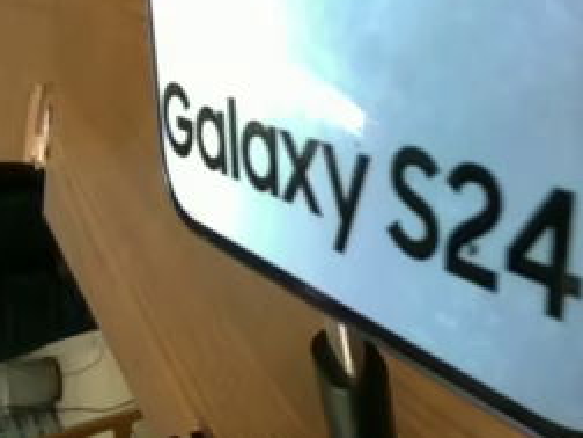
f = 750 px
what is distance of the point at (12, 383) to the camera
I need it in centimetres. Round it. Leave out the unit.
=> 379
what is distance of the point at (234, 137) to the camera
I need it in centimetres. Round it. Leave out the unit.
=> 8
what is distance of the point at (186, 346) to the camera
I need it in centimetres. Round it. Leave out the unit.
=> 47
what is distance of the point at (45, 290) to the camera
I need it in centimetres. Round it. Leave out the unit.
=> 179
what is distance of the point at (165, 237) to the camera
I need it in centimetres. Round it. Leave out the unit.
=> 50
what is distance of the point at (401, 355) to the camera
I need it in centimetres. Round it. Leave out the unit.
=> 6
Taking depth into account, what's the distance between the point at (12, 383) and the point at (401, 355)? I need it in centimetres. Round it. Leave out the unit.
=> 404
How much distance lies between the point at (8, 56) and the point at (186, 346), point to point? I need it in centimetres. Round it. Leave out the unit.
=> 38
